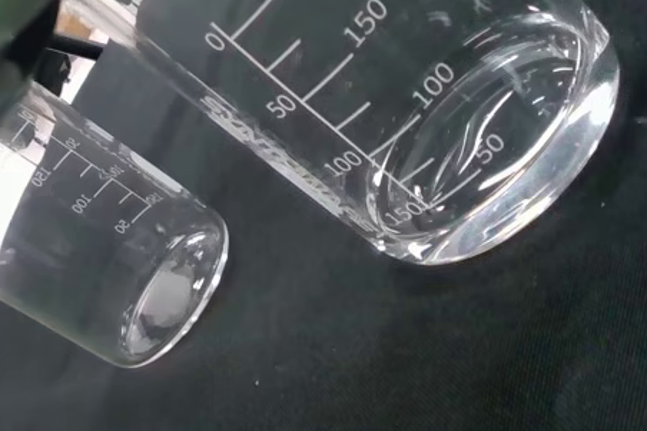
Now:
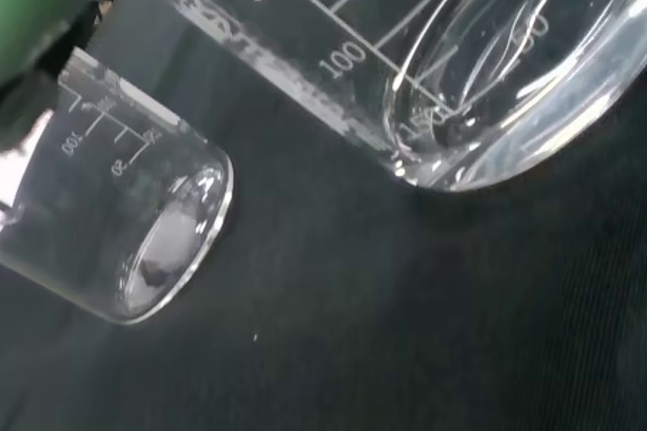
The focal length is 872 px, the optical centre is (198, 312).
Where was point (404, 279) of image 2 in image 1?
[386, 336]
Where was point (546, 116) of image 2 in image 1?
[501, 207]
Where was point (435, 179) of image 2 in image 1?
[410, 254]
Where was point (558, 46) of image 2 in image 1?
[512, 153]
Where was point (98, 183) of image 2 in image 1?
[110, 243]
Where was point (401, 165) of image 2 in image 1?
[383, 242]
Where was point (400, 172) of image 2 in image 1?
[382, 248]
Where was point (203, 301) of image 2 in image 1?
[205, 349]
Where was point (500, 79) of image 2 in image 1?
[465, 183]
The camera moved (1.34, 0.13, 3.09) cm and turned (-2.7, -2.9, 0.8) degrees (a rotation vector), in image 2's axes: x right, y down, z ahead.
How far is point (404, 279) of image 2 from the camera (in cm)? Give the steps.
In image 1: (386, 336)
Lens distortion: small
With the camera's turn undone = (386, 336) rotated by (2.7, 2.9, -0.8) degrees = (433, 292)
Parallax in x = 433 - 404 = 29 px
Pixels from centre = 433 - 198 = 235 px
Depth = (focal length * move right - pixels from centre * move ahead) / parallax = (872 * 1.34 - 235 * 3.09) / 29 = (1168.48 - 726.15) / 29 = 442.33 / 29 = 15.3 cm
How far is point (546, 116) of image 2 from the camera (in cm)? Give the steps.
In image 1: (501, 207)
Lens distortion: small
With the camera's turn undone = (501, 207) rotated by (2.7, 2.9, -0.8) degrees = (552, 158)
Parallax in y = 158 - 116 = 42 px
Pixels from centre = 158 - 312 = -154 px
Depth = (focal length * move down - pixels from centre * move ahead) / parallax = (872 * 0.13 - (-154) * 3.09) / 42 = (113.36 - (-475.86)) / 42 = 589.22 / 42 = 14.0 cm
